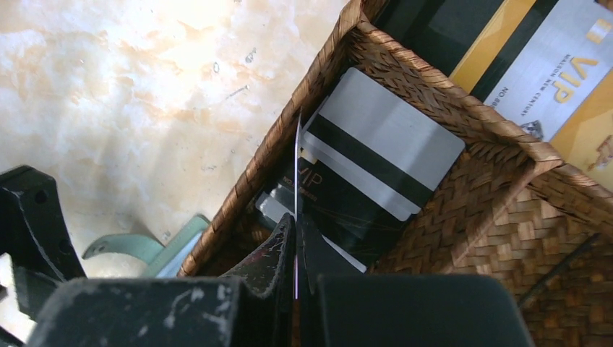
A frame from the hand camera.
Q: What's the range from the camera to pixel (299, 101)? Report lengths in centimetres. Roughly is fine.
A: 14 cm.
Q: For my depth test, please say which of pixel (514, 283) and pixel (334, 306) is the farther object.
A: Pixel (514, 283).
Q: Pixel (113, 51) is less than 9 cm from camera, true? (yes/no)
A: No.
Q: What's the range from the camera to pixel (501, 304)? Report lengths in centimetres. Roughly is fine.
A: 3 cm.
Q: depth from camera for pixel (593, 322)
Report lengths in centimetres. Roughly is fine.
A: 16 cm.
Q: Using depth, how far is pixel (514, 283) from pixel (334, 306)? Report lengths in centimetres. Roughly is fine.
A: 21 cm.
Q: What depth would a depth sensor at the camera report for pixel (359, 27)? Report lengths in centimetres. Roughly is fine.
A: 12 cm.
